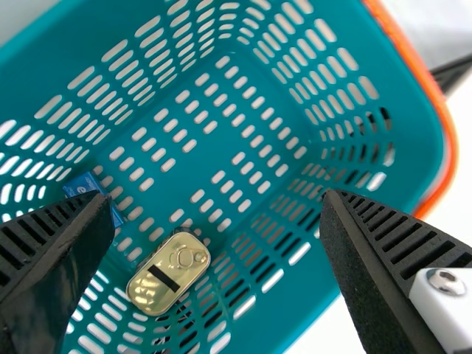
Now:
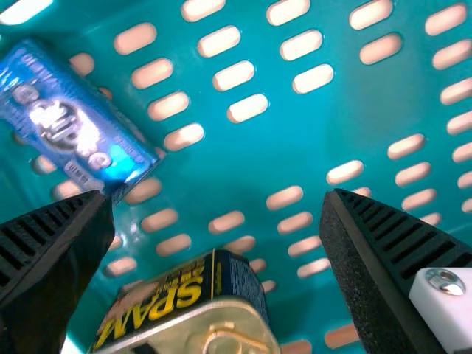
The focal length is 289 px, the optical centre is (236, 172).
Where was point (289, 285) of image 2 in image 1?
[216, 237]
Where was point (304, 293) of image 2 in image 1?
[225, 238]
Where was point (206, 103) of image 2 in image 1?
[151, 168]
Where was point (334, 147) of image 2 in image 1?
[209, 168]
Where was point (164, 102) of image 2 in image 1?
[134, 173]
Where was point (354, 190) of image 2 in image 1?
[225, 183]
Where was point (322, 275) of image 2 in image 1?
[229, 226]
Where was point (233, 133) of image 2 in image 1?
[165, 176]
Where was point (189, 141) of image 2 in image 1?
[149, 185]
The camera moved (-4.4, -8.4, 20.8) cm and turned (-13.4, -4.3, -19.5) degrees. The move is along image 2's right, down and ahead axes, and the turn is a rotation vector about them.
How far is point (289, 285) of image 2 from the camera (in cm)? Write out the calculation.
Match in image 1: (216, 237)
Lens distortion: small
Without the rotation = (216, 237) rotated by (13.4, 4.3, 19.5) degrees = (229, 163)
Shift in y = 163 - 285 = -122 px
Pixels from centre = 163 - 172 = -9 px
Depth = (focal length × move down - pixels from centre × move ahead) / shift = (289 × (-8.4) - (-9) × 20.8) / (-122) = (-2427.6 - (-187.2)) / (-122) = -2240.4 / (-122) = 18.4 cm
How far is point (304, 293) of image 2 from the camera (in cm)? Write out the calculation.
Match in image 1: (225, 238)
Lens distortion: small
Without the rotation = (225, 238) rotated by (13.4, 4.3, 19.5) degrees = (237, 167)
Shift in y = 167 - 293 = -126 px
Pixels from centre = 167 - 172 = -5 px
Depth = (focal length × move down - pixels from centre × move ahead) / shift = (289 × (-8.4) - (-5) × 20.8) / (-126) = (-2427.6 - (-104)) / (-126) = -2323.6 / (-126) = 18.4 cm
